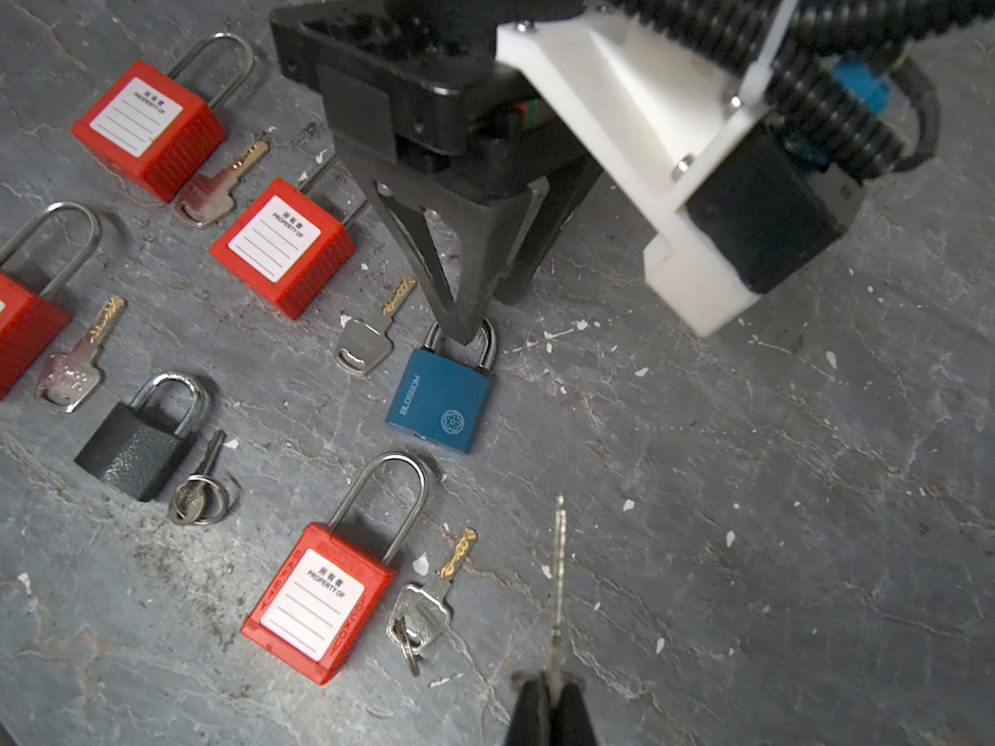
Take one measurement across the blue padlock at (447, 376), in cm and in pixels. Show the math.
Actual size ~ 3.8 cm
Edge pixels: (408, 362), (489, 391)
Size in pixels = sqrt((489 - 408)**2 + (391 - 362)**2) = 86 px
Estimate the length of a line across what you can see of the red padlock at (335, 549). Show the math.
Actual size ~ 3.8 cm
Edge pixels: (305, 530), (387, 584)
Size in pixels = sqrt((387 - 305)**2 + (584 - 530)**2) = 98 px
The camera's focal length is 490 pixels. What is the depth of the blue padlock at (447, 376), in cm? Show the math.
Depth = focal length * actual size / size in pixels = 490 * 3.8 / 86 = 21.7 cm
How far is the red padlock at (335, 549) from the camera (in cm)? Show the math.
Depth = focal length * actual size / size in pixels = 490 * 3.8 / 98 = 19.0 cm
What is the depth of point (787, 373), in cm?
25.1
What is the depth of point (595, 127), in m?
0.12
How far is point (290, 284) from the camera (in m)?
0.21
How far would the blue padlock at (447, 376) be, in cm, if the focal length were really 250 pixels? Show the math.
Depth = focal length * actual size / size in pixels = 250 * 3.8 / 86 = 11.0 cm
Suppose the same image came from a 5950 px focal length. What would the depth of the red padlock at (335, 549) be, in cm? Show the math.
Depth = focal length * actual size / size in pixels = 5950 * 3.8 / 98 = 230.7 cm
